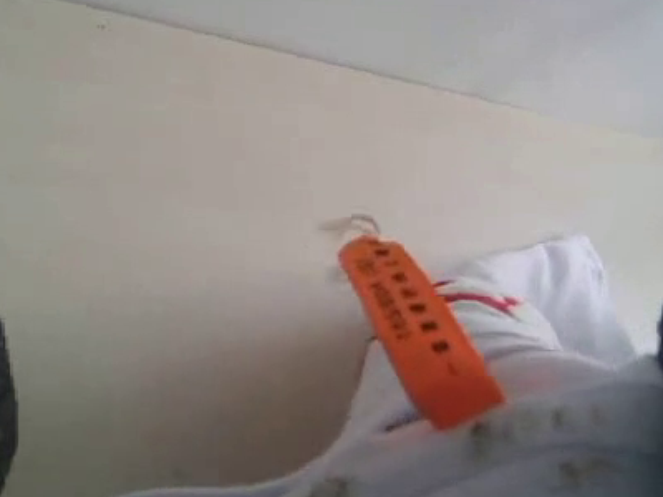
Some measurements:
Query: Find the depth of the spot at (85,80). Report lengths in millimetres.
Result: Roughly 381 millimetres.
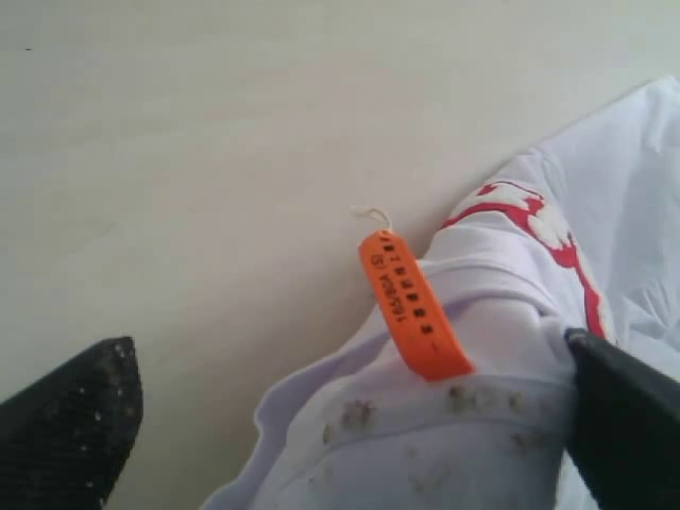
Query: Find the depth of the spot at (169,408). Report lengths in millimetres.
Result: Roughly 223 millimetres.
